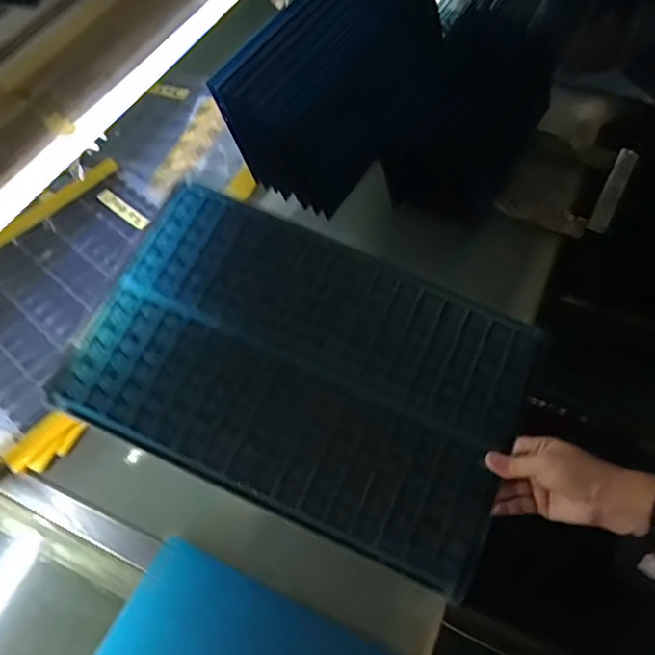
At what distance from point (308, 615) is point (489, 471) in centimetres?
23.2

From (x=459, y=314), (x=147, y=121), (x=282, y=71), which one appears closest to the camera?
(x=459, y=314)

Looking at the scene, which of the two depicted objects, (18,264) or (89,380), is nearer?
(89,380)

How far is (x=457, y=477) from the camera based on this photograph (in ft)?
1.893

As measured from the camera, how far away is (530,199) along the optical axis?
0.850 m

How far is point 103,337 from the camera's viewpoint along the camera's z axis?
59.8 cm

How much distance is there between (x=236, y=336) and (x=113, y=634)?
32.2 centimetres

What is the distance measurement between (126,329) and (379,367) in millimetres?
262

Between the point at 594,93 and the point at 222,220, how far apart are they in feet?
2.500

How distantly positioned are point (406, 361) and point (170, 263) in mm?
271

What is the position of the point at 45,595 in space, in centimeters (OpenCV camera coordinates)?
(-28.2, 26.8, 58.9)

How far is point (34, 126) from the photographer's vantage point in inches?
21.02

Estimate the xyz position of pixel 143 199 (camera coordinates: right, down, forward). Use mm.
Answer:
(-274, -190, 873)

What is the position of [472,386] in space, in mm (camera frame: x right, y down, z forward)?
(151, 62, 617)

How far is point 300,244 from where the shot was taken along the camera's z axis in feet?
2.097

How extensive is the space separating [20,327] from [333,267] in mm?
437

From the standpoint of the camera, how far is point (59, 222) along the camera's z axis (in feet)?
2.794

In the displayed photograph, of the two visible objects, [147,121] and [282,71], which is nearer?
[282,71]

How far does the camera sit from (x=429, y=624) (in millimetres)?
596

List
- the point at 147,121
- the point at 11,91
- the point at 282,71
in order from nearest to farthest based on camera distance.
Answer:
the point at 11,91, the point at 282,71, the point at 147,121

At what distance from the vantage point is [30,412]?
697 millimetres

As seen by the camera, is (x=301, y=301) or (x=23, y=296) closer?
(x=301, y=301)

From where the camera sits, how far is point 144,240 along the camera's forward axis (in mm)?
640
